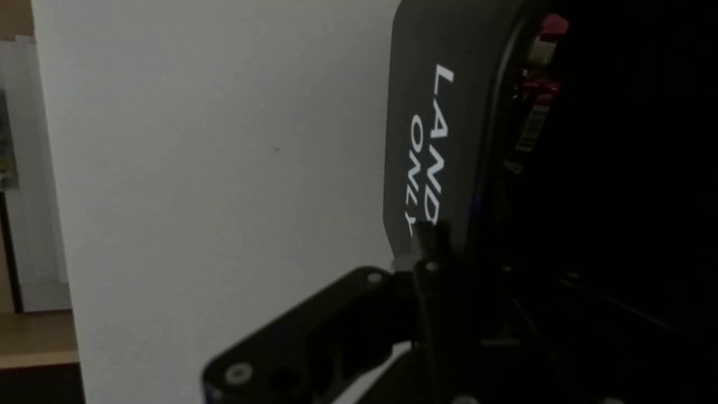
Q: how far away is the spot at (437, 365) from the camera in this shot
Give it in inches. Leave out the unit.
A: 3.1
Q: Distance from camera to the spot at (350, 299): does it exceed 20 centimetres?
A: No.
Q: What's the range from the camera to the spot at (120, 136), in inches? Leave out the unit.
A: 11.0
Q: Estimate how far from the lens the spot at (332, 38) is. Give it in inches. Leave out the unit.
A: 11.6
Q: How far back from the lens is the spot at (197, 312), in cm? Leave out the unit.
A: 31.9
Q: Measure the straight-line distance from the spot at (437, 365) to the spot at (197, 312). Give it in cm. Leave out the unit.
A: 28.4
